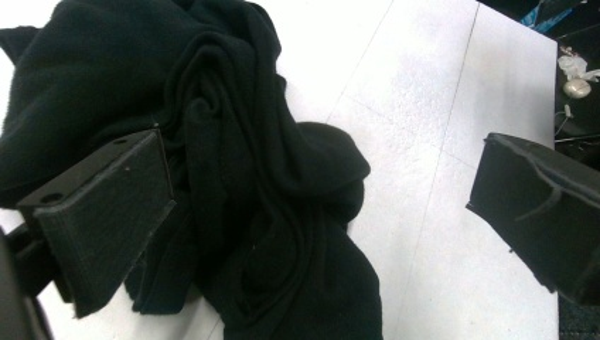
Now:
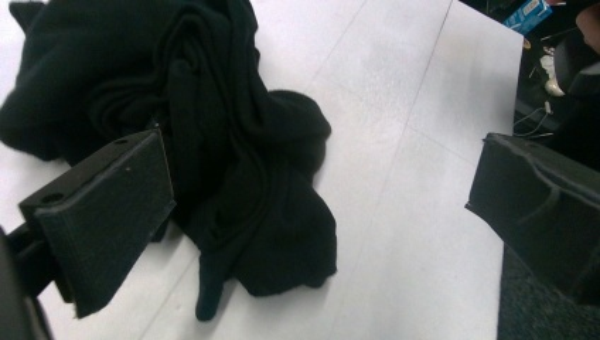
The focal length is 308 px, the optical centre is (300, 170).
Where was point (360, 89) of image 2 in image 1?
[389, 111]
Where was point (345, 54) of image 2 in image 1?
[371, 70]
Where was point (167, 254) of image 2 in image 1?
[187, 322]
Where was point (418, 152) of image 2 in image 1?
[456, 181]
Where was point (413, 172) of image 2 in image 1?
[453, 205]
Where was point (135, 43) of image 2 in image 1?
[142, 77]
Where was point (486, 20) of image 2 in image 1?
[516, 26]
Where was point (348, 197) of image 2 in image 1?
[385, 240]
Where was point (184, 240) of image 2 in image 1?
[203, 301]
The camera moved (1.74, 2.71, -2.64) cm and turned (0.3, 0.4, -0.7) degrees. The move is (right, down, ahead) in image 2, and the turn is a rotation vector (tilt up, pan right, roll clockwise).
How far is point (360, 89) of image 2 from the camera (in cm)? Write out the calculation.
In image 1: (389, 111)
Lens distortion: small
With the camera's turn undone = (389, 111) rotated by (-0.3, -0.4, 0.7) degrees = (387, 114)
Parallax in x = 387 - 360 = 27 px
Pixels from centre = 387 - 300 = 87 px
Depth = (focal length * move right - pixels from centre * move ahead) / parallax = (308 * 1.74 - 87 * (-2.64)) / 27 = (535.92 - (-229.68)) / 27 = 765.6 / 27 = 28.4 cm
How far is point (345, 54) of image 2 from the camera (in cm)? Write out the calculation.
In image 1: (371, 70)
Lens distortion: small
With the camera's turn undone = (371, 70) rotated by (-0.3, -0.4, 0.7) degrees = (370, 73)
Parallax in x = 370 - 345 = 25 px
Pixels from centre = 370 - 300 = 70 px
Depth = (focal length * move right - pixels from centre * move ahead) / parallax = (308 * 1.74 - 70 * (-2.64)) / 25 = (535.92 - (-184.8)) / 25 = 720.72 / 25 = 28.8 cm
